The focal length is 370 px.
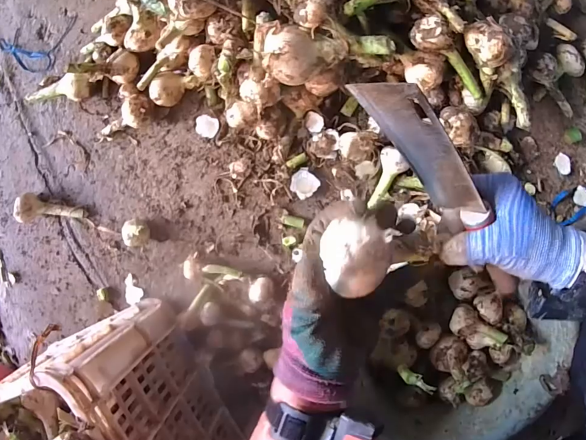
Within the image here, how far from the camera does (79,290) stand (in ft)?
1.873

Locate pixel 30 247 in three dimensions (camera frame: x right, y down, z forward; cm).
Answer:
(-48.1, 3.1, 56.3)

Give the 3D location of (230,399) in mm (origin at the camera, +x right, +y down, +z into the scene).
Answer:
(-101, 290, 551)

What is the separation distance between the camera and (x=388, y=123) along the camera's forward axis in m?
0.229

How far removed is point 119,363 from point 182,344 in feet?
0.510

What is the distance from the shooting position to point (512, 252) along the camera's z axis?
0.234m

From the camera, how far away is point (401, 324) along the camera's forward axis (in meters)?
0.463

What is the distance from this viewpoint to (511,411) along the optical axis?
42.5cm

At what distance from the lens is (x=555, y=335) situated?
0.395 metres

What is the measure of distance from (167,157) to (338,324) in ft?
1.257

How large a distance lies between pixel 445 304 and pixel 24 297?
0.746 meters

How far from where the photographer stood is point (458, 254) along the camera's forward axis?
0.258 meters

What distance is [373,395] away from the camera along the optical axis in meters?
0.480

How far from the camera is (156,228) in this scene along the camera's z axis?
21.50 inches

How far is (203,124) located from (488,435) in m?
0.608

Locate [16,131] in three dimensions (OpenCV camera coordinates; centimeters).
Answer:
(-50.9, -18.8, 54.5)

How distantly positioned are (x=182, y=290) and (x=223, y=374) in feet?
0.485
